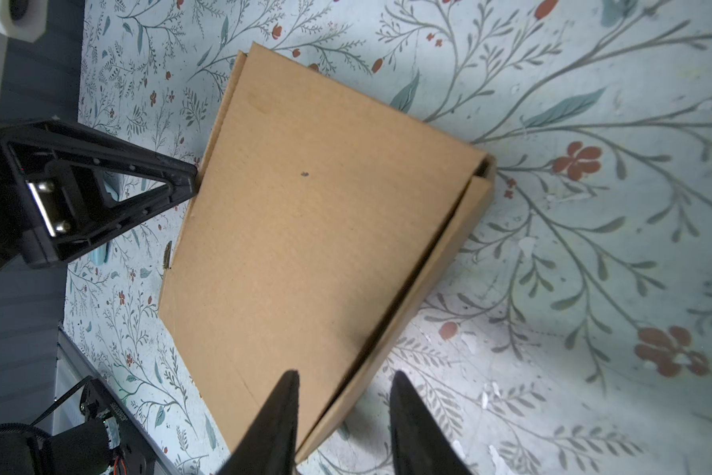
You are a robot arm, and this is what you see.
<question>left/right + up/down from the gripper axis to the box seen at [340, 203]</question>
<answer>0.3 cm to the left, 4.8 cm up</answer>
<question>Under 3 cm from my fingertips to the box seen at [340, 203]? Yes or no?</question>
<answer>no</answer>
